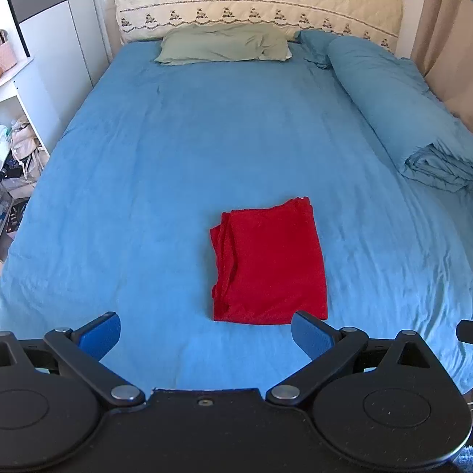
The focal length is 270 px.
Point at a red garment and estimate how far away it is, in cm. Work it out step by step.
Pixel: (269, 262)
Opposite edges: (215, 264), (323, 259)
Apparent size = √((323 − 215)² + (264 − 259)²) = 108 px
True size ≈ 23.4 cm
Distance = focal length × true size ÷ apparent size = 270 × 23.4 ÷ 108 = 58.5 cm
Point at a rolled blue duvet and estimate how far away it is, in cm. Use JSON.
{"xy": [405, 120], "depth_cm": 60.2}
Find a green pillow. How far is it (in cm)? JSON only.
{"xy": [223, 49], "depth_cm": 104.1}
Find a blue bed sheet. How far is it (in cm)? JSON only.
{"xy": [154, 174], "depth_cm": 70.6}
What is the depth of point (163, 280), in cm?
56.0
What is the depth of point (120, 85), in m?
0.97
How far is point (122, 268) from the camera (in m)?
0.57
